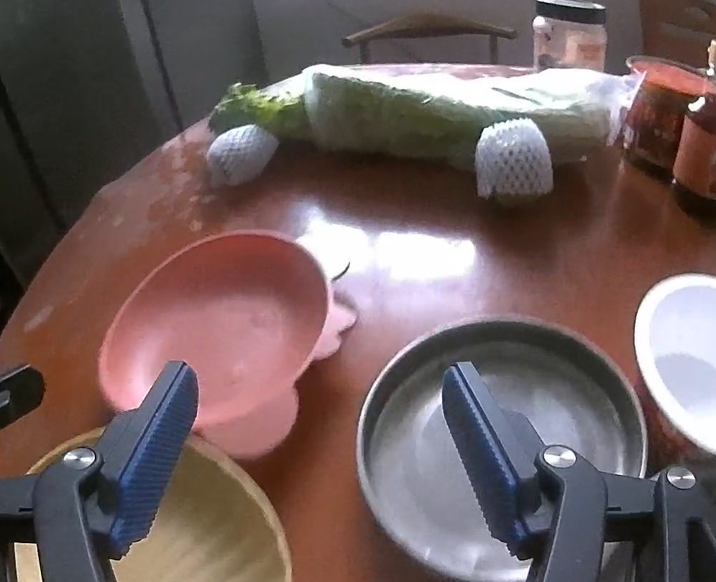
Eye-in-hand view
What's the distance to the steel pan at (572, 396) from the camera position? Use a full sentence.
Seen from the camera, the steel pan at (572, 396) lies at a depth of 21.4 centimeters.
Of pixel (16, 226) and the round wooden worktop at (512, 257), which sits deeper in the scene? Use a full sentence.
Of pixel (16, 226) and the round wooden worktop at (512, 257), the camera is farther from pixel (16, 226).
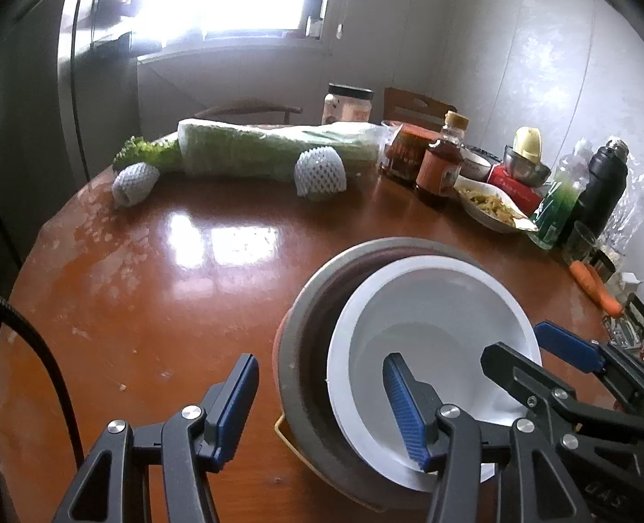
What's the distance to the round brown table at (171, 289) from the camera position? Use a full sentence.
Seen from the camera, the round brown table at (171, 289) lies at a depth of 20.7 centimeters.
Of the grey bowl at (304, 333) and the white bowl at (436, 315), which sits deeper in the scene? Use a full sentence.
Of the grey bowl at (304, 333) and the white bowl at (436, 315), the camera is farther from the white bowl.
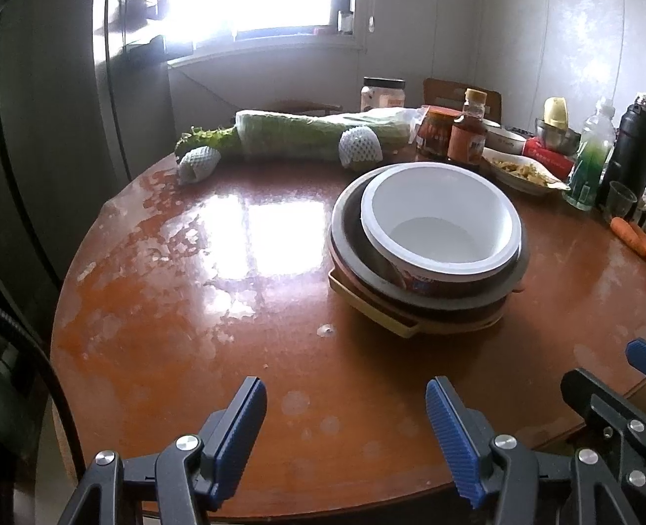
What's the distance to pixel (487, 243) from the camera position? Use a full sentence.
Seen from the camera, pixel (487, 243) lies at a depth of 20.1 centimeters.
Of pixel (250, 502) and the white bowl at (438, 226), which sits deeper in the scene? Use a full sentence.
Of pixel (250, 502) and the white bowl at (438, 226), the camera is farther from the white bowl at (438, 226).
